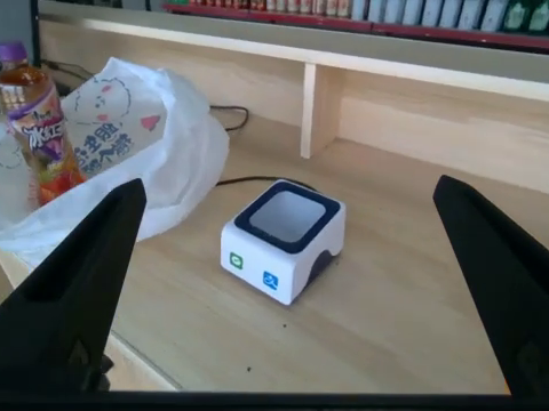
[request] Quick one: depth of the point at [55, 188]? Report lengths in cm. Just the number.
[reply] 47.2
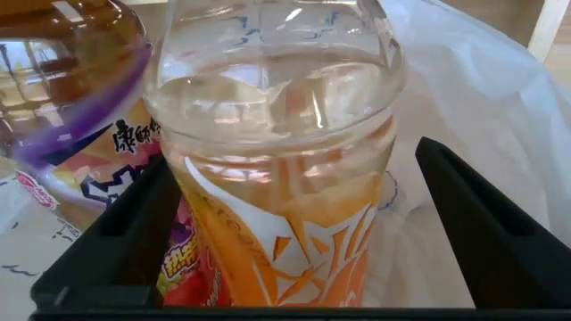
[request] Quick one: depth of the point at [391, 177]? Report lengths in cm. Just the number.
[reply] 24.0
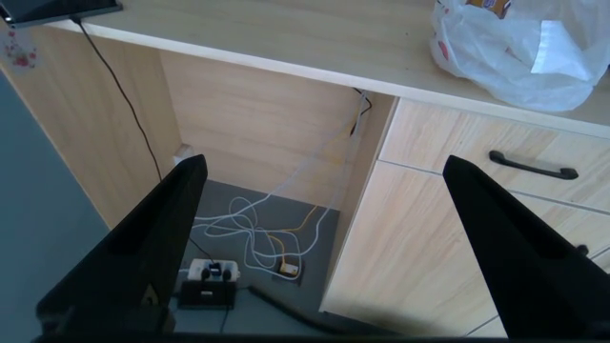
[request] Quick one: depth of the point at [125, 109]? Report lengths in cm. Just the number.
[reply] 96.8
